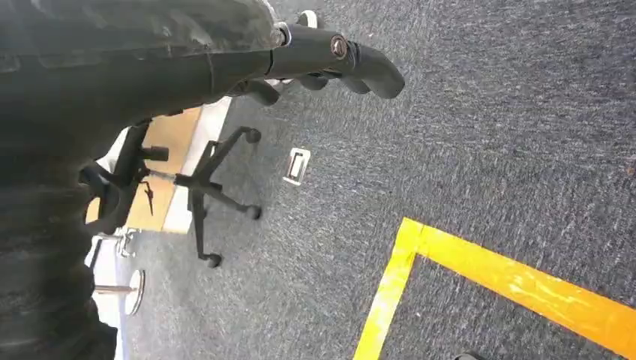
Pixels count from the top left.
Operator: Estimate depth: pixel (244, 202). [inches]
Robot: 50 inches
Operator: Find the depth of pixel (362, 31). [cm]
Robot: 94 centimeters
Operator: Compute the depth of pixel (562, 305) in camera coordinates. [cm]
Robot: 48 centimeters
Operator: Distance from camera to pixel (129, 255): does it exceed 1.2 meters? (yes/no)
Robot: yes
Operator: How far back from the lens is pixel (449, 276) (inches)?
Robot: 24 inches
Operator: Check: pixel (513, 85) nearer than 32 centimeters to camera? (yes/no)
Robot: no
